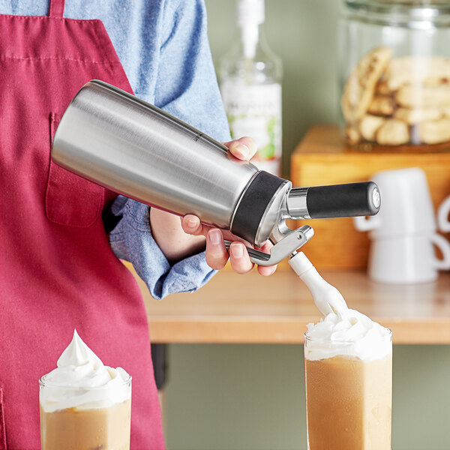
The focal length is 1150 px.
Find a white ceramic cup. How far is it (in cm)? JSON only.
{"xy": [400, 205], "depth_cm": 160.6}
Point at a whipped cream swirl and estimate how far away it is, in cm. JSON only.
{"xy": [83, 381], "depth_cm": 88.7}
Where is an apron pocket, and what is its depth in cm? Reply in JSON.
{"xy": [70, 194], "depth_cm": 109.5}
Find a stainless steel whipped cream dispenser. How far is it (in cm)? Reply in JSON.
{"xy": [191, 172], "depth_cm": 90.9}
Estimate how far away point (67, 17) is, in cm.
111.1
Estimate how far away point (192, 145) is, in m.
0.913
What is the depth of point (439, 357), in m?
1.869
